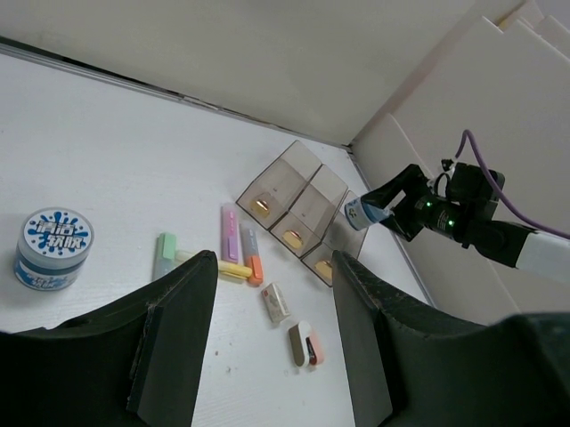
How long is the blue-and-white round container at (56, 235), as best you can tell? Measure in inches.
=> Best guess, 3.6 inches.
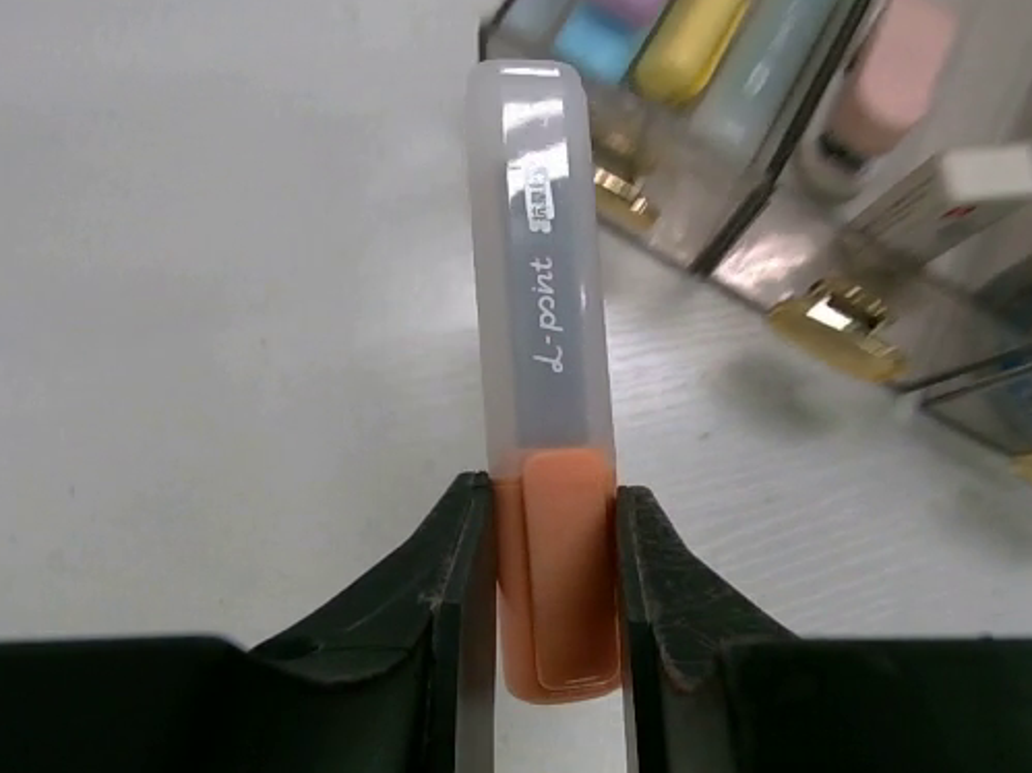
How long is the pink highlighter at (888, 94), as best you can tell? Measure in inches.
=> Best guess, 2.6 inches.
